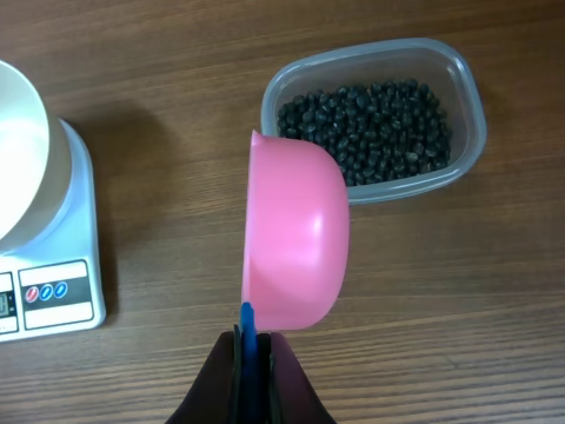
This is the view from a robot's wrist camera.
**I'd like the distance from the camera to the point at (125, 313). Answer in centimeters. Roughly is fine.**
approximately 34 cm

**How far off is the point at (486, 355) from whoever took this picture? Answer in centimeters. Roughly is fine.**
approximately 33 cm

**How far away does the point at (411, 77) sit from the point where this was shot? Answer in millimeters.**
approximately 330 mm

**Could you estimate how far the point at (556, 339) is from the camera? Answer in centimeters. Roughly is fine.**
approximately 33 cm

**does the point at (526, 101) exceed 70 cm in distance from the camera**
no

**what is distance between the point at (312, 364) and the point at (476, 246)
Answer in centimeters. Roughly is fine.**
approximately 18 cm

